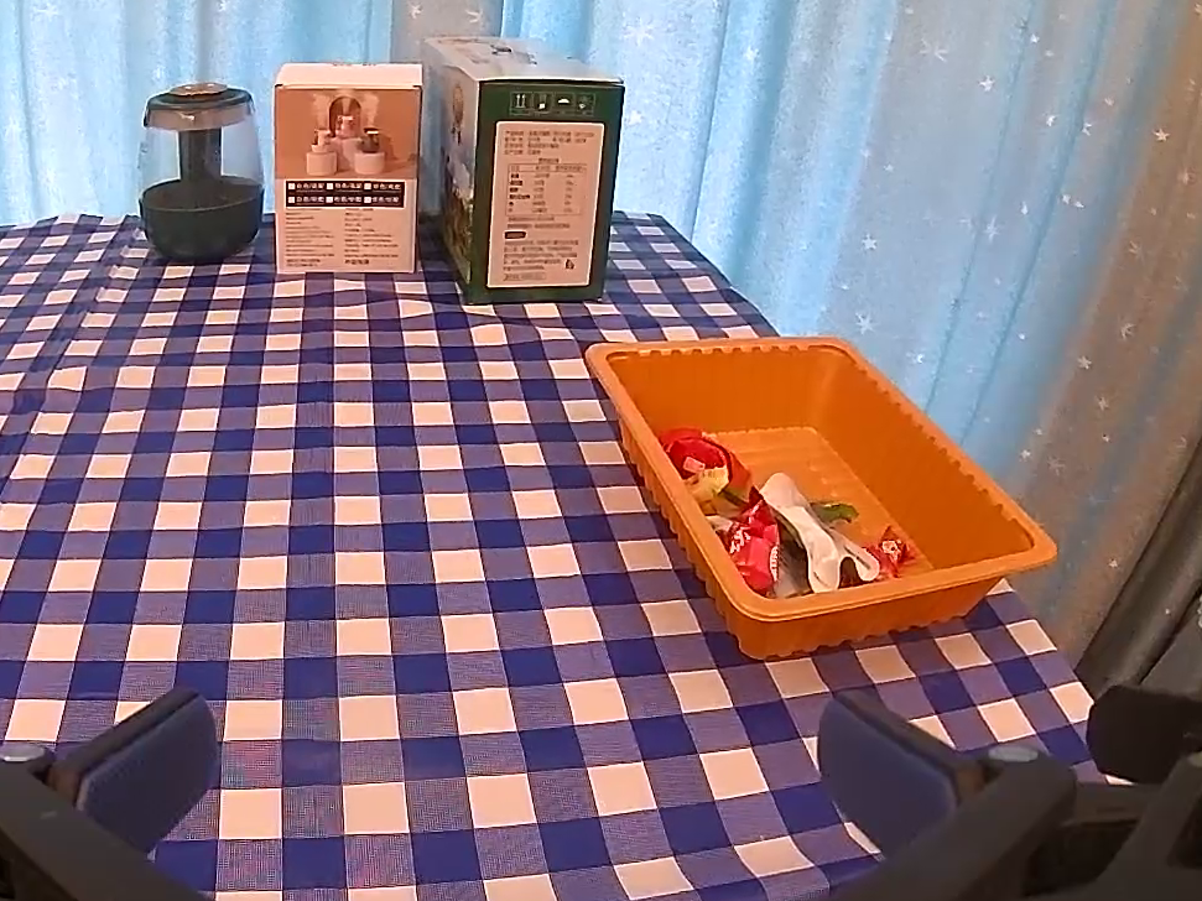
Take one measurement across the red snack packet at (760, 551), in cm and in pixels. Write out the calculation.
Physical size: about 4.3 cm
Opposite edges: (741, 511), (775, 582)
Apparent size = sqrt((775 - 741)^2 + (582 - 511)^2) = 79 px
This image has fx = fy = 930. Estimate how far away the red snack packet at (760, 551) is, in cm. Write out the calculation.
Depth = focal length * physical size / apparent size = 930 * 4.3 / 79 = 50.6 cm
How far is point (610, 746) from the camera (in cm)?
43.0
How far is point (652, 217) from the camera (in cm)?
105.2
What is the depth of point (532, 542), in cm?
55.4
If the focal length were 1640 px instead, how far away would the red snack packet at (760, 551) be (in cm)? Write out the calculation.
Depth = focal length * physical size / apparent size = 1640 * 4.3 / 79 = 89.3 cm
